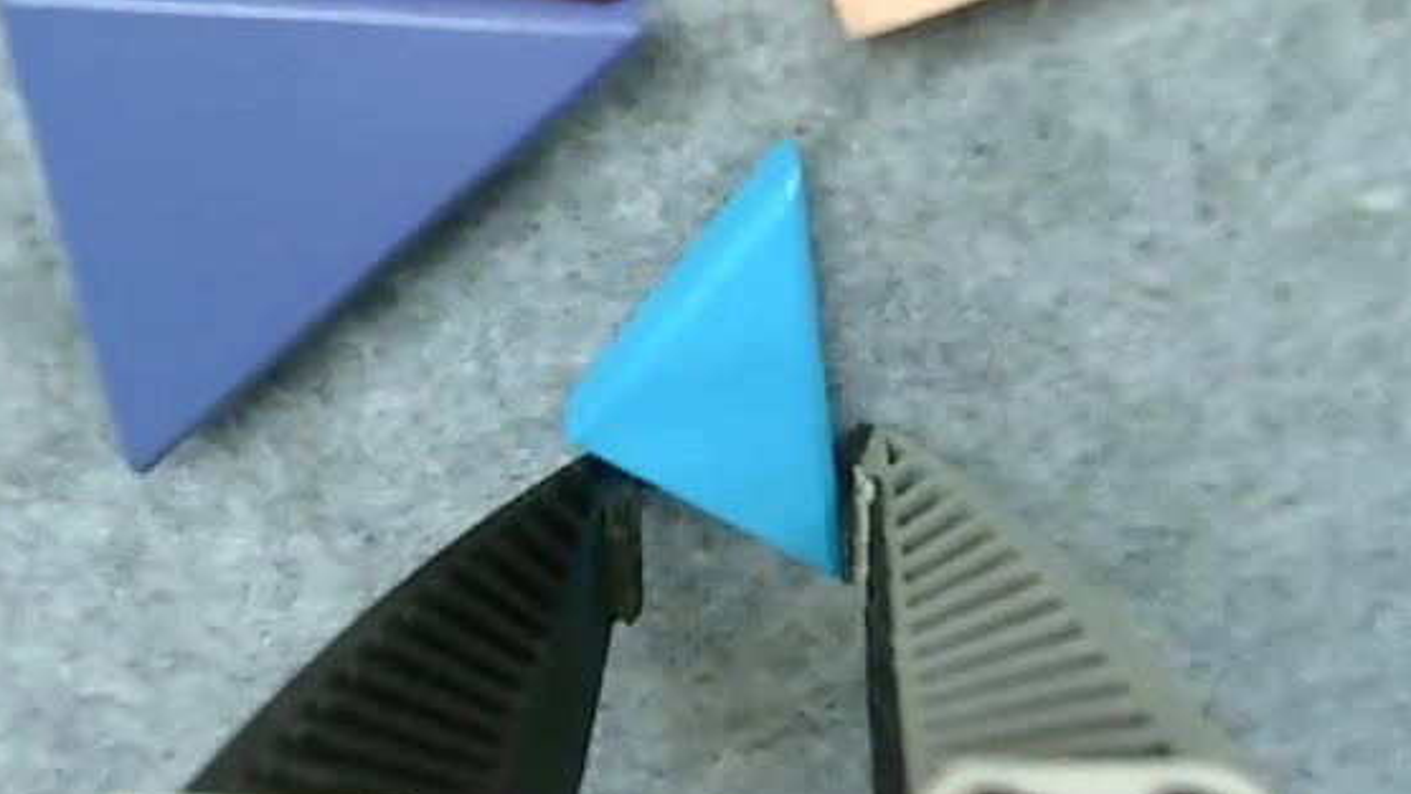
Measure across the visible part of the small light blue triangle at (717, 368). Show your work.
Real span ≈ 2.4 cm
Opposite edges: (579, 384), (823, 356)
Span in pixels = √((823 − 579)² + (384 − 356)²) = 246 px
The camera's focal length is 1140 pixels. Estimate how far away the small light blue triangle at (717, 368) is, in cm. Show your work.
Distance from the camera = focal length × real span / span in pixels = 1140 × 2.4 / 246 = 11.1 cm
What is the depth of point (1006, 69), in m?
0.097
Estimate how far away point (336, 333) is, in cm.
11.1
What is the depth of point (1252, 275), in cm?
10.8
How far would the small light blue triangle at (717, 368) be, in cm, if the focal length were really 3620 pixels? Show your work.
Distance from the camera = focal length × real span / span in pixels = 3620 × 2.4 / 246 = 35.3 cm
